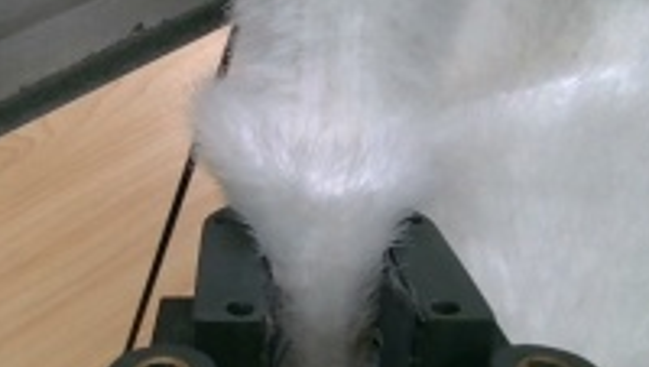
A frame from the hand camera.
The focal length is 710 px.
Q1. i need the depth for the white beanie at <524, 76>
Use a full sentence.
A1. From where the picture was taken, the white beanie at <524, 76> is about 106 millimetres away.

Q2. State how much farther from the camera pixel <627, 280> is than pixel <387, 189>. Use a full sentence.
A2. Relative to the camera, pixel <627, 280> is deeper than pixel <387, 189> by 48 millimetres.

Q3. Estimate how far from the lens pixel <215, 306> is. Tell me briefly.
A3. Judging by eye, pixel <215, 306> is 76 millimetres from the camera.

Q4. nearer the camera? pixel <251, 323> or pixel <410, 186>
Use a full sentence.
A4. Between pixel <410, 186> and pixel <251, 323>, the nearer to the camera turns out to be pixel <251, 323>.

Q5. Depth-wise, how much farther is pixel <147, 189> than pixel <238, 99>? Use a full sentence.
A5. The distance from the camera to pixel <147, 189> exceeds that to pixel <238, 99> by 292 millimetres.

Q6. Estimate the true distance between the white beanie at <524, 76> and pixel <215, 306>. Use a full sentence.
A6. Measured point to point, the white beanie at <524, 76> and pixel <215, 306> are 57 millimetres apart.

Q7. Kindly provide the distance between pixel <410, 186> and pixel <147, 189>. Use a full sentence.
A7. Measured in 3D, the distance from pixel <410, 186> to pixel <147, 189> is 309 millimetres.

